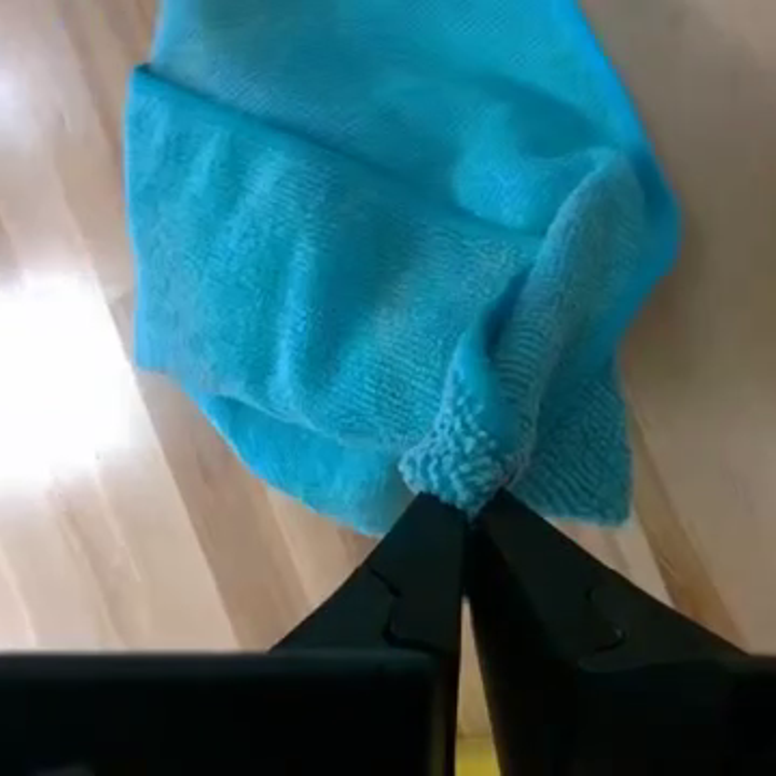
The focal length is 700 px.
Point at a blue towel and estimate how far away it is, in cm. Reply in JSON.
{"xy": [402, 214], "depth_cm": 18.7}
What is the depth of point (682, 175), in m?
0.194
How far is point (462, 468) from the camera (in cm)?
10.0
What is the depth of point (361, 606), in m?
0.065
